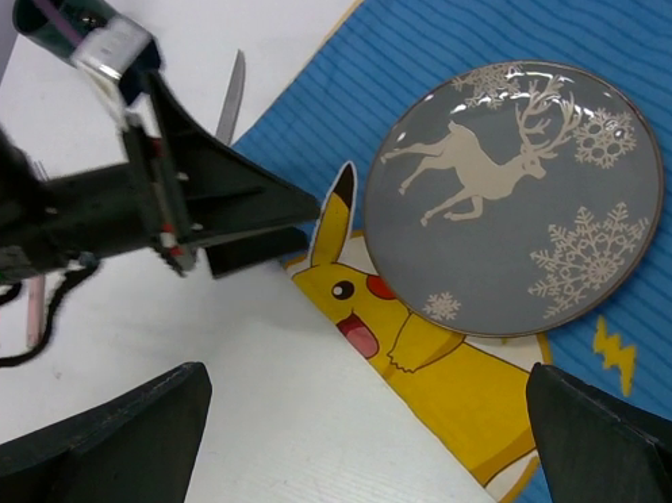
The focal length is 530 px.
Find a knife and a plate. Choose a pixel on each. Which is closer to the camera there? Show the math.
Knife: pixel (238, 76), depth ≈ 53.9 cm
Plate: pixel (514, 185), depth ≈ 39.5 cm
Depths: 39.5 < 53.9
Closer to the camera: plate
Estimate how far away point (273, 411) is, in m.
0.441
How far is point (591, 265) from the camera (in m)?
0.357
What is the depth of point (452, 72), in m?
0.440
